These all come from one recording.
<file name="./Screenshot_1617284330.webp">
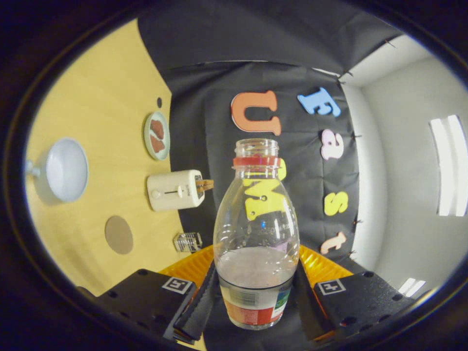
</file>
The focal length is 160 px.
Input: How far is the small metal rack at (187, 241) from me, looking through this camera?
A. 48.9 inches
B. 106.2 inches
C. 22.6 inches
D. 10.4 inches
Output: C
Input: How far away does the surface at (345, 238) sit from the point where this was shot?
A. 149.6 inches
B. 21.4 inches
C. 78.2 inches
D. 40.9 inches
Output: D
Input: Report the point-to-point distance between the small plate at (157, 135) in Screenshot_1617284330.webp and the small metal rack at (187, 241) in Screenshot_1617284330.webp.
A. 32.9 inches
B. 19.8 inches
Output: B
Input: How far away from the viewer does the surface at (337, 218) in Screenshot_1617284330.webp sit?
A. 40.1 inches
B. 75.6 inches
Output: A
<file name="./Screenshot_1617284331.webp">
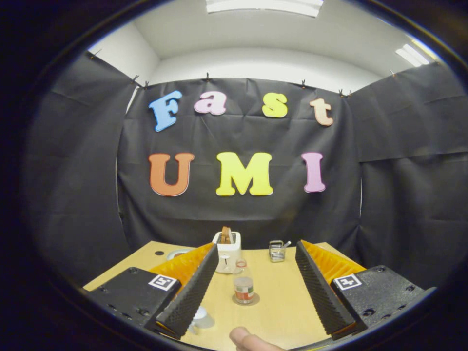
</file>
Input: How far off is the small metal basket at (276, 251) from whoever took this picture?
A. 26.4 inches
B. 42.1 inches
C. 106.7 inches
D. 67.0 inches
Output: A
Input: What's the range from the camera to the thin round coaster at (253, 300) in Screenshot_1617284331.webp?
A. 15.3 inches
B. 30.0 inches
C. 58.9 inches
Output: A
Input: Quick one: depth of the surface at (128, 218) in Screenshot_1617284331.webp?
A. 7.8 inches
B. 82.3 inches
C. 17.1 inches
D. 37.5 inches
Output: D
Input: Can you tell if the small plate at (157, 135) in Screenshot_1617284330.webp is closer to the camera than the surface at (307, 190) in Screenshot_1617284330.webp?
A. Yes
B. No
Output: A
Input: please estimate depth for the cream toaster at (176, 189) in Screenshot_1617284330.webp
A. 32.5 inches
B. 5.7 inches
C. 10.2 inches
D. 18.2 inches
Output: D
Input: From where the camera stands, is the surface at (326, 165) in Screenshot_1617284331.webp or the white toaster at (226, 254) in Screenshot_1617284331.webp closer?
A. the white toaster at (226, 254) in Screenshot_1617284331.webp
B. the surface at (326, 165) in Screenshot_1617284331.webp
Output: A
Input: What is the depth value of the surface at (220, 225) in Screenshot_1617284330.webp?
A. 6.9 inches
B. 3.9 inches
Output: B
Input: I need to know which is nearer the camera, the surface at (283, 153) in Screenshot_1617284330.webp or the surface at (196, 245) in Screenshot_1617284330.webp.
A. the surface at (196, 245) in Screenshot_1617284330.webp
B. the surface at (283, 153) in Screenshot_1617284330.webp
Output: A
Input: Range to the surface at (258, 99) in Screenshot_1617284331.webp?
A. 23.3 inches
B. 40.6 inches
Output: B
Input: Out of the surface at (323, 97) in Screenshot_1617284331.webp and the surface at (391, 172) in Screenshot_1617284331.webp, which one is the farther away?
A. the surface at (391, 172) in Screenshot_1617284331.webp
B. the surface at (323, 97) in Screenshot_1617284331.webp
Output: B
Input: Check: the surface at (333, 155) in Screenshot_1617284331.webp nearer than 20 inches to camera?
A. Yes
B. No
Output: B
